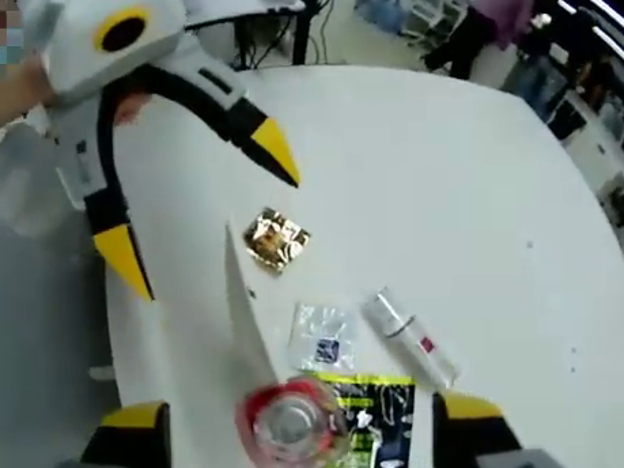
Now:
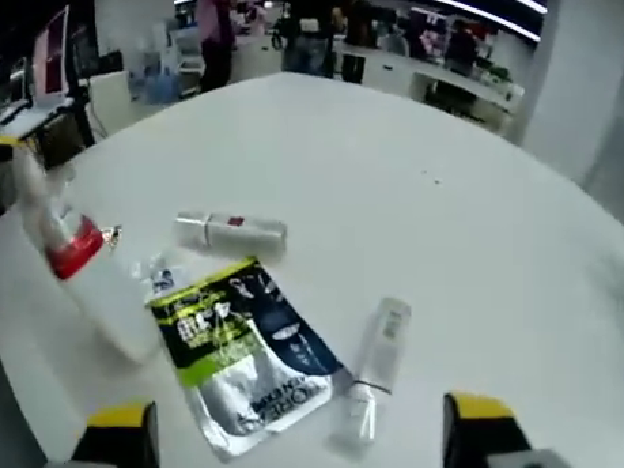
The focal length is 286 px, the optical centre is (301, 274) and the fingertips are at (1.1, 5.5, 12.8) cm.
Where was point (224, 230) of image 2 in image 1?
[413, 346]
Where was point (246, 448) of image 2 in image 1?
out of view
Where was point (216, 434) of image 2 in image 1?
out of view
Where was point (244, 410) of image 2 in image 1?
out of view
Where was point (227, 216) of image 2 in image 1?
[423, 333]
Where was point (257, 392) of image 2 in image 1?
out of view
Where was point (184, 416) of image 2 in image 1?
out of view
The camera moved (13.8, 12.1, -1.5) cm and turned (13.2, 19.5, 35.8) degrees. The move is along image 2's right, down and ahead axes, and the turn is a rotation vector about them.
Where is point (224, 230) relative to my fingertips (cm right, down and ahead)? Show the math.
Same point in image 1: (413, 346)
Lens distortion: too large to triangulate
Depth by eye ≈ 27.7 cm
Right of the camera ≈ -7.7 cm
Down from the camera ≈ -4.3 cm
From the fingertips = (right, down, depth) - fingertips = (-7.7, -4.3, 27.7) - (1.1, 5.5, 12.8) = (-8.8, -9.8, 14.9) cm
Between the fingers? no
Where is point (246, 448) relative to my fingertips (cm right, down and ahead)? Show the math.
Same point in image 1: out of view, so can't triangulate
Depth by eye ≈ 17.1 cm
Right of the camera ≈ -3.8 cm
Down from the camera ≈ 12.2 cm
From the fingertips = (right, down, depth) - fingertips = (-3.8, 12.2, 17.1) - (1.1, 5.5, 12.8) = (-4.9, 6.7, 4.3) cm
Between the fingers? no
